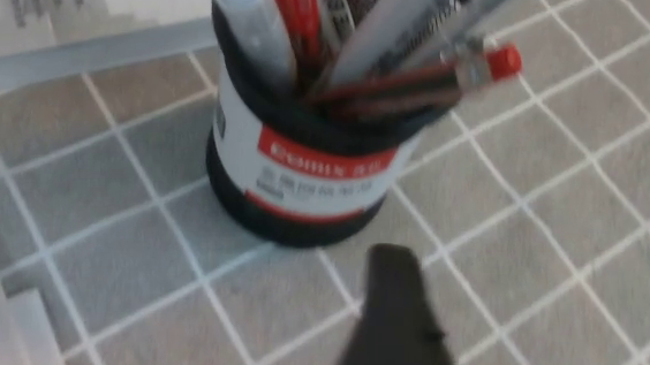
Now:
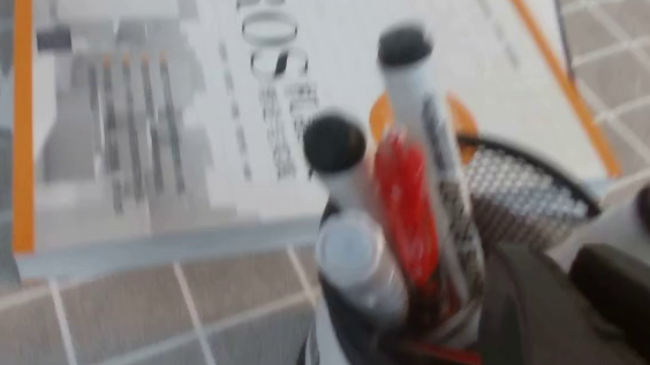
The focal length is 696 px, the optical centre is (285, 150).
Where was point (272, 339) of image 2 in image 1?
[182, 128]
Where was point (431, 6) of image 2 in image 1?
out of view
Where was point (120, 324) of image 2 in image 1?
[40, 128]
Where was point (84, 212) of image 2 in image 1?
out of view
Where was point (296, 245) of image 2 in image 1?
[196, 50]
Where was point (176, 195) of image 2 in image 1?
[76, 7]
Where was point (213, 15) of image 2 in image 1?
out of view
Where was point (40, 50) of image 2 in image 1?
out of view
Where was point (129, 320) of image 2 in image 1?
[48, 125]
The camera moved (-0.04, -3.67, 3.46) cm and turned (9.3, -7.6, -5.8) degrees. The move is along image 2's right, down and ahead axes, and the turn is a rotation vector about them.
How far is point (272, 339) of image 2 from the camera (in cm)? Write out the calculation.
Match in image 1: (182, 128)
Lens distortion: small
Without the rotation = (182, 128) rotated by (-9.3, 7.6, 5.8) degrees = (272, 235)
Shift in y = 235 - 339 = -104 px
Pixels from centre = 235 - 150 = 85 px
Depth = (focal length * move down - pixels from centre * move ahead) / shift = (696 * (-3.67) - 85 * 3.46) / (-104) = (-2554.32 - 294.1) / (-104) = -2848.42 / (-104) = 27.4 cm
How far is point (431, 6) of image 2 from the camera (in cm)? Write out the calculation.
Match in image 1: out of view, so can't triangulate
Estimated depth ~ 38.6 cm
